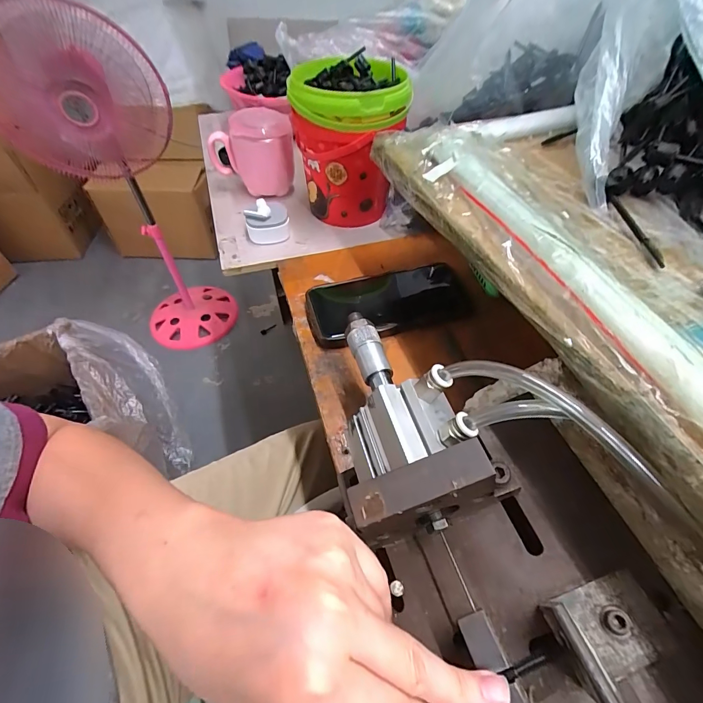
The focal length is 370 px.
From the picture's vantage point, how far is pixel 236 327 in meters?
1.326

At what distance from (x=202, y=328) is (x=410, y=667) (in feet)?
4.258

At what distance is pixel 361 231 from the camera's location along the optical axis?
1.595 ft

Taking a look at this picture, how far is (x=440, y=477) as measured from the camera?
177 mm

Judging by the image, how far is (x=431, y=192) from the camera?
0.918 feet

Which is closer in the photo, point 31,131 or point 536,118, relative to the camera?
point 536,118

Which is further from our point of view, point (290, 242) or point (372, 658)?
point (290, 242)

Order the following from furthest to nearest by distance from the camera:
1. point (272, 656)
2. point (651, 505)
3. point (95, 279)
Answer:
1. point (95, 279)
2. point (651, 505)
3. point (272, 656)

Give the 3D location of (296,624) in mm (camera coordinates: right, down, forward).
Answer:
(-19, 92, 125)

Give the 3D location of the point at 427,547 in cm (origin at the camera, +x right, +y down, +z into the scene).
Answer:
(4.6, 11.8, 22.3)

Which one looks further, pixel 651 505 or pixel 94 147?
pixel 94 147

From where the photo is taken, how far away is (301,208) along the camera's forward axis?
51.8cm

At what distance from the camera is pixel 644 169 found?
26.4cm

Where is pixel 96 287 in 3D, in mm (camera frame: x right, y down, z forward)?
(-1013, -255, 1472)

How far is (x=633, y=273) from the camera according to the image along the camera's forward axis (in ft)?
0.717

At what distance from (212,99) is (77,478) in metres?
1.529

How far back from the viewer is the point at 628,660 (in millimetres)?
172

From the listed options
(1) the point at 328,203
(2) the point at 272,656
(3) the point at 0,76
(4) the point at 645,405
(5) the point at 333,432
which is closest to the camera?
(2) the point at 272,656

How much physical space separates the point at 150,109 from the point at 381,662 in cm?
108.6

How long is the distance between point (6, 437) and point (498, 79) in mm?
527

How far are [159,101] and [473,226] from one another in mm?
924

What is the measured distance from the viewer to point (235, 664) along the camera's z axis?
0.413 feet

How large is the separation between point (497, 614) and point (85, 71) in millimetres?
1084
